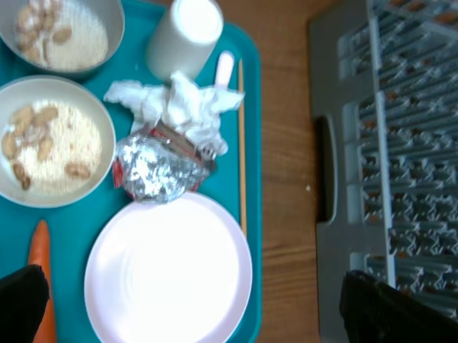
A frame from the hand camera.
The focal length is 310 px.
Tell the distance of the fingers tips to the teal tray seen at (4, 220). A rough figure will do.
11 in
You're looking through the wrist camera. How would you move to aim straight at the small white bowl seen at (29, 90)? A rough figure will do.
left 6 in / up 1 in
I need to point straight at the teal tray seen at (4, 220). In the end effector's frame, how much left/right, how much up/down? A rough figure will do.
left 7 in / down 4 in
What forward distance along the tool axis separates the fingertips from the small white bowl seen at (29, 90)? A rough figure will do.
9 in
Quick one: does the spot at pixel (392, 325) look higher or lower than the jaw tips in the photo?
lower
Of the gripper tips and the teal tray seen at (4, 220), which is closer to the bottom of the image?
the gripper tips
